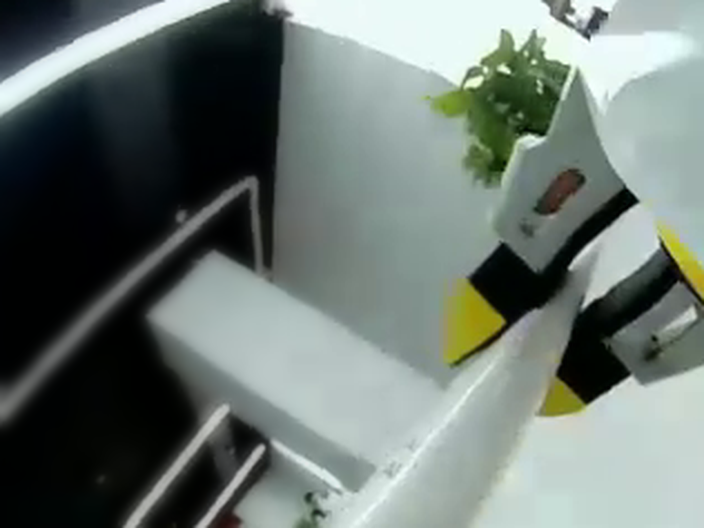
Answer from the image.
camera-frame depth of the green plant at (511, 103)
Seen from the camera, the green plant at (511, 103) lies at a depth of 838 mm.
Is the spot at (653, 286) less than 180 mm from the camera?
Yes
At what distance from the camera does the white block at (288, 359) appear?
From the lens, the white block at (288, 359) is about 3159 mm away.
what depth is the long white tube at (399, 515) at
Looking through the camera, the long white tube at (399, 515) is about 90 mm away.
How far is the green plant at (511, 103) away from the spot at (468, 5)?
The direct distance between the green plant at (511, 103) and the spot at (468, 5) works out to 1592 mm.
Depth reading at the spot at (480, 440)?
Relative to the camera, the spot at (480, 440) sits at a depth of 107 mm.
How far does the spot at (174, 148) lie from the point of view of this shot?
The depth of the spot at (174, 148) is 2734 mm.
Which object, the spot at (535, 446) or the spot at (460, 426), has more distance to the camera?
As for the spot at (535, 446) and the spot at (460, 426), the farther away is the spot at (535, 446).
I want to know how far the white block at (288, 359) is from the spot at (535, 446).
The spot at (535, 446) lies at a distance from the white block at (288, 359) of about 2865 mm.
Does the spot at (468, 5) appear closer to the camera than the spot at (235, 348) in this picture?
Yes
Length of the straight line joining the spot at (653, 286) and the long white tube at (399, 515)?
The 3D distance between the spot at (653, 286) and the long white tube at (399, 515) comes to 92 mm.
